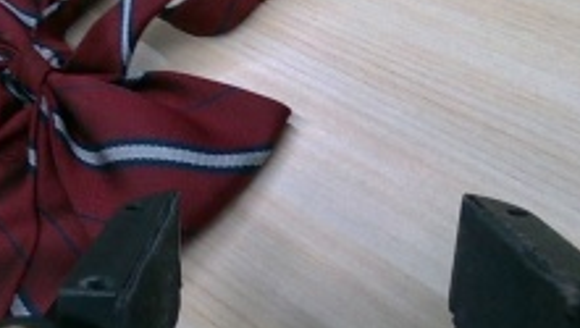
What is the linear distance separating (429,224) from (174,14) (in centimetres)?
8.9

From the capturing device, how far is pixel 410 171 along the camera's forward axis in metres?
0.14

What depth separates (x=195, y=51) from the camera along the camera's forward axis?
16.2 centimetres

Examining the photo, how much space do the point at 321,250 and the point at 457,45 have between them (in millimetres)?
64

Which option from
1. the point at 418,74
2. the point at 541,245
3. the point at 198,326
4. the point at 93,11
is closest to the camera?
the point at 541,245

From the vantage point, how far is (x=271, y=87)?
0.15 m

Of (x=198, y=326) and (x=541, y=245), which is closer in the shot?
(x=541, y=245)

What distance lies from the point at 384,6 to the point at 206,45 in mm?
50

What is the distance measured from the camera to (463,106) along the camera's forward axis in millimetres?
141

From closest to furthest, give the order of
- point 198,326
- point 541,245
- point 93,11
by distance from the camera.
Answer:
point 541,245 < point 198,326 < point 93,11

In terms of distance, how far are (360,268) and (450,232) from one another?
0.070ft

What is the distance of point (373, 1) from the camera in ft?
0.53

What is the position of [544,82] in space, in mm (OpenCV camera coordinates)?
(61, -19, 140)

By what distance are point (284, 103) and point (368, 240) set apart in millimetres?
43

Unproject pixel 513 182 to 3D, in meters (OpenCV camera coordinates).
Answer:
(0.050, 0.004, 0.130)

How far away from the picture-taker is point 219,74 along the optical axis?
157 millimetres

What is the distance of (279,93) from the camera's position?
0.494ft

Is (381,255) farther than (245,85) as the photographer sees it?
No

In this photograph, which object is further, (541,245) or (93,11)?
(93,11)

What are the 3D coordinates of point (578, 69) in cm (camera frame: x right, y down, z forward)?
(6.9, -2.2, 14.0)

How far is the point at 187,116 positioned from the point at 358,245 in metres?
0.05

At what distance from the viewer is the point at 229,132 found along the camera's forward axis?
0.455 feet

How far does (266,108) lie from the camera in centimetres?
14.1
